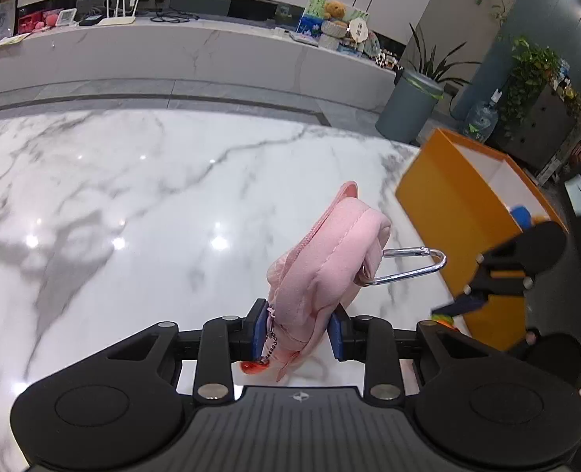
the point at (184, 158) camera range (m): 0.32
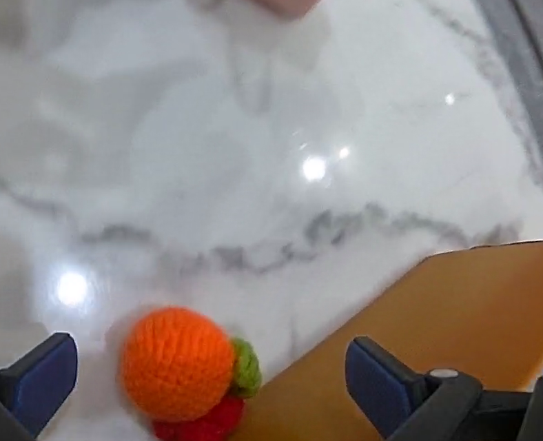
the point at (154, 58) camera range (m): 0.23
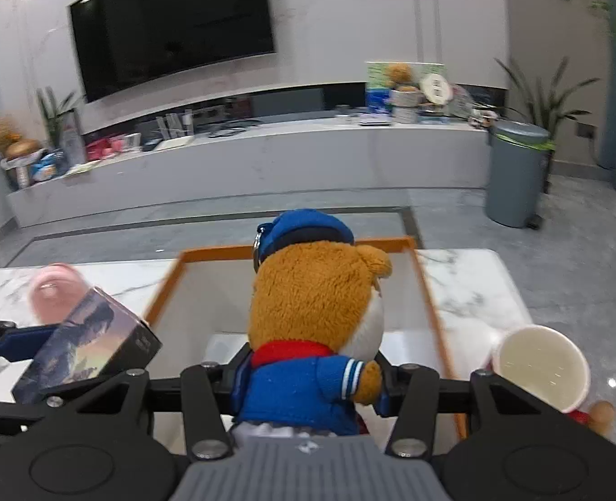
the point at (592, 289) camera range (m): 0.87
